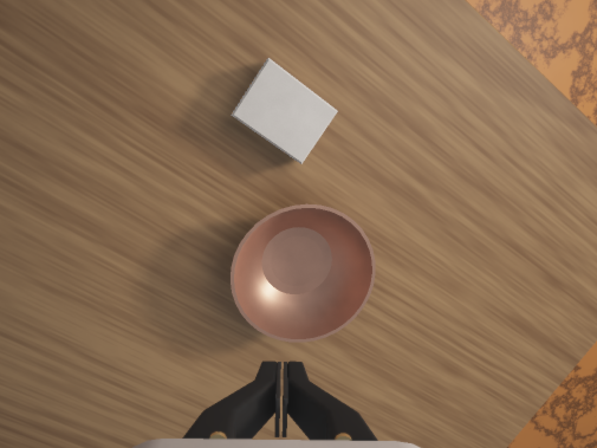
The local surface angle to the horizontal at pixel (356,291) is 65°.
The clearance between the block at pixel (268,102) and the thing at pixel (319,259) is 33 mm.
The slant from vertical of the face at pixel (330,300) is 40°.
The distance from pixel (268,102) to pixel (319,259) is 149 mm.
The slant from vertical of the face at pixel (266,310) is 35°.
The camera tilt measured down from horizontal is 72°.
